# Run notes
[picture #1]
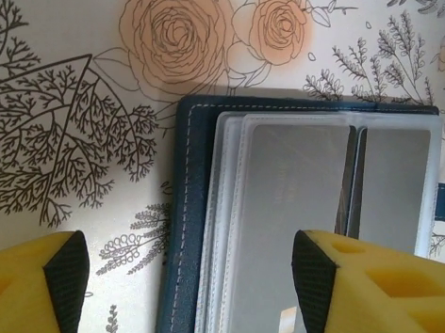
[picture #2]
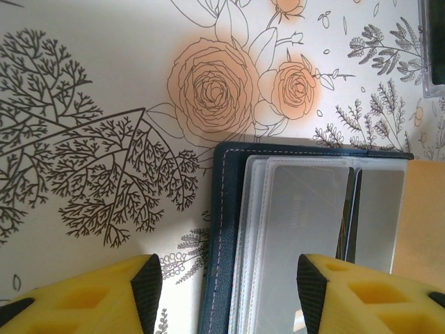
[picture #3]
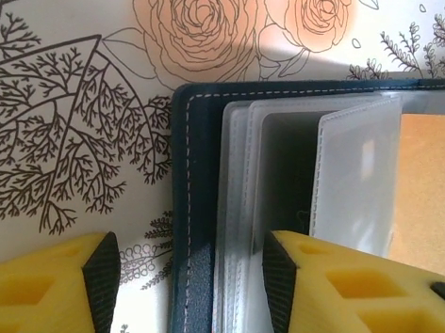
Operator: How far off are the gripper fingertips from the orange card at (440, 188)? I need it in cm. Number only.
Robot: 9.1
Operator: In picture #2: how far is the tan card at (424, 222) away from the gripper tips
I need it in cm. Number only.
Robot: 14.7
